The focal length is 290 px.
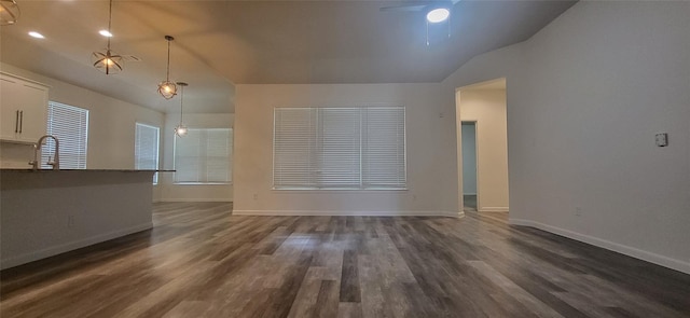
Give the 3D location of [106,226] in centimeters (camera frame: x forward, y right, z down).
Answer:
(377, -309, 88)

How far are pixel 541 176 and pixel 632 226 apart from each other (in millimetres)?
1413

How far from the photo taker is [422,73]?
561 centimetres

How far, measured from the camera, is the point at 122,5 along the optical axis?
341 cm

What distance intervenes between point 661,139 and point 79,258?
5734mm

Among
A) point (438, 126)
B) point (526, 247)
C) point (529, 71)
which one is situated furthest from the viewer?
point (438, 126)

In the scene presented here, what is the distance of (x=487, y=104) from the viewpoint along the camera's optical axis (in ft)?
21.7

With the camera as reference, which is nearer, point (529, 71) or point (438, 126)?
point (529, 71)

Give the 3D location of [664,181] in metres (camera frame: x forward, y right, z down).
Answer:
(2.67, 2.93, 0.21)

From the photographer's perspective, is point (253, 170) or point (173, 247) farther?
point (253, 170)

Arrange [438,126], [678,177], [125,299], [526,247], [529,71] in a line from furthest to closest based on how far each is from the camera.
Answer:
[438,126], [529,71], [526,247], [678,177], [125,299]

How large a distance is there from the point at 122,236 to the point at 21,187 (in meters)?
1.44

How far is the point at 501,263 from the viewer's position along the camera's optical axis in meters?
2.74

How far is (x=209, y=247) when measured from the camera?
336 cm

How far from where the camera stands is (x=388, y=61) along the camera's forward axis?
5.03 m

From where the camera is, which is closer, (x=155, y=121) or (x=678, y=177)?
(x=678, y=177)

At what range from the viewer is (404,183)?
611 cm

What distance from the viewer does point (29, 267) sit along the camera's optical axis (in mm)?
2637

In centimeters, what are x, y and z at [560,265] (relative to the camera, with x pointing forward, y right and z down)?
(267, 197, 98)

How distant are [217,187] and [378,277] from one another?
7686 mm

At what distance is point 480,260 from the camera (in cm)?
285

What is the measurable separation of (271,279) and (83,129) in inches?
267

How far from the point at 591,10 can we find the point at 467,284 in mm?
3525
